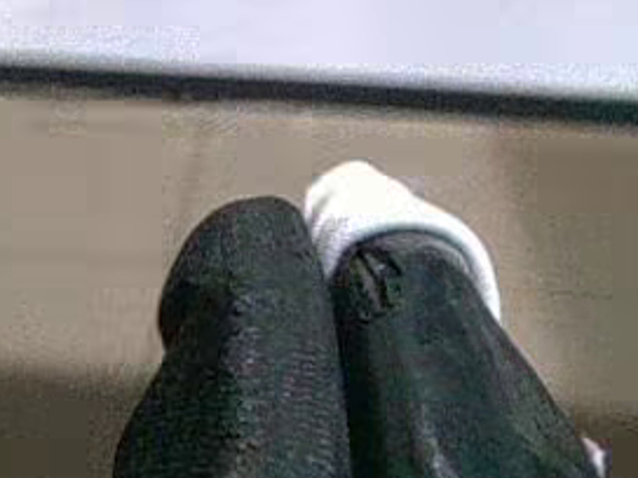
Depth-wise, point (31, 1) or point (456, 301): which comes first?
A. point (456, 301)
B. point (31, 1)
A.
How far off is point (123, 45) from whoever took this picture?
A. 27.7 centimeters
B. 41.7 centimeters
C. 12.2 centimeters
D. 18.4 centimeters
B.
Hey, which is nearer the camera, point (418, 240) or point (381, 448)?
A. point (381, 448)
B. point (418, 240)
A.
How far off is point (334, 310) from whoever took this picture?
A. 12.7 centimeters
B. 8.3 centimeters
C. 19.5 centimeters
B.
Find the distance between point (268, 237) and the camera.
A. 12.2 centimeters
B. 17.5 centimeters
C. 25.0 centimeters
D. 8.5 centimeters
D.
